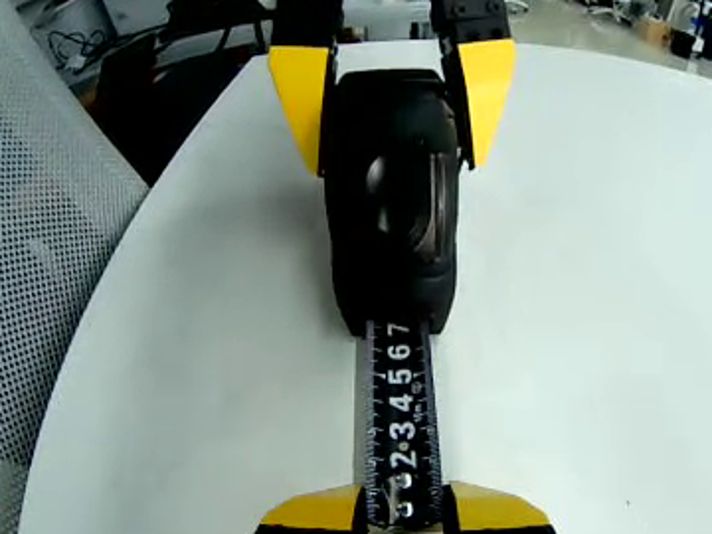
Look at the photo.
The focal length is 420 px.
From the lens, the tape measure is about 124 mm away.
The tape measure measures 21 mm across.
